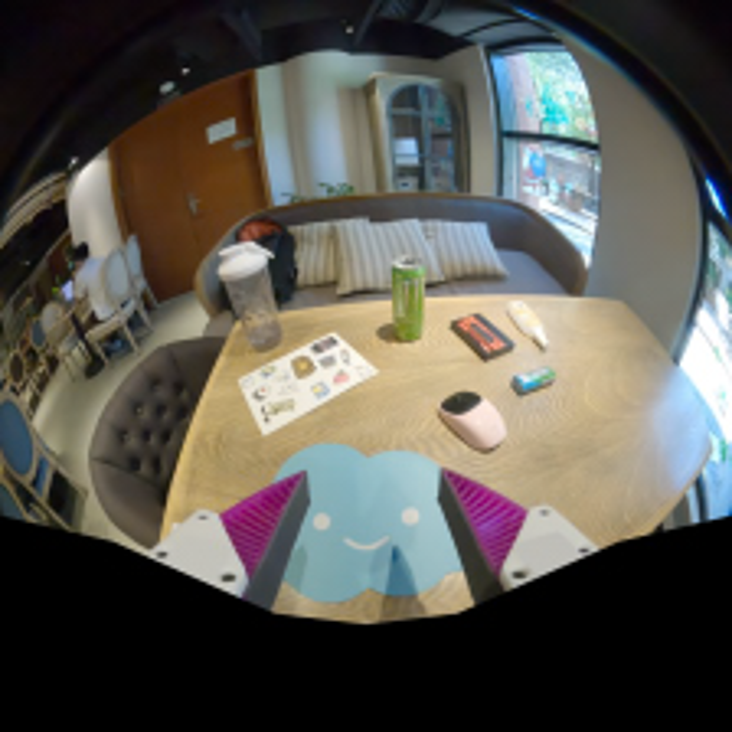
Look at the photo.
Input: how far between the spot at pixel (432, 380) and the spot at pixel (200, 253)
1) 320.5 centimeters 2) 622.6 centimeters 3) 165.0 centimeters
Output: 1
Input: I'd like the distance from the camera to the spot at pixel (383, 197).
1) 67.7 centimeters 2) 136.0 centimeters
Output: 2
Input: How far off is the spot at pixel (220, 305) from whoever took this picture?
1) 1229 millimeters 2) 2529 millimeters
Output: 1
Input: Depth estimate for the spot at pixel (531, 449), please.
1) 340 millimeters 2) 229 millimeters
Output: 1
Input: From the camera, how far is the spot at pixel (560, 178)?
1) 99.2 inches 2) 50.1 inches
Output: 2
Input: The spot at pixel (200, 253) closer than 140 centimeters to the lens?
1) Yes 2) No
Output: 2
